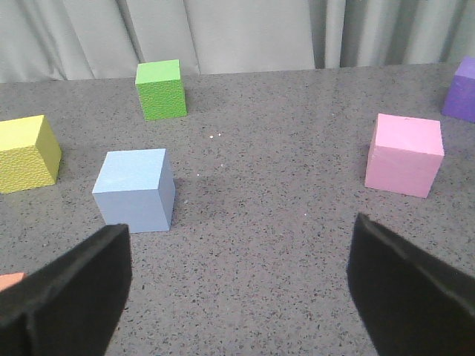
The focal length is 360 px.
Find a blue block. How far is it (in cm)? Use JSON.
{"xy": [134, 188], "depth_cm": 33.4}
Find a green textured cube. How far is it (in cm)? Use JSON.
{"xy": [159, 84], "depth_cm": 49.7}
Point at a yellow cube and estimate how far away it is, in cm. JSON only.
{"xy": [30, 151], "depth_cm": 40.1}
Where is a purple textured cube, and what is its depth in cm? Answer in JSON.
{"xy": [459, 107], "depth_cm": 48.2}
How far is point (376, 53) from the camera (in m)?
0.627
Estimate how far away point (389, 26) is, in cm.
60.5
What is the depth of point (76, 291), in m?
0.076
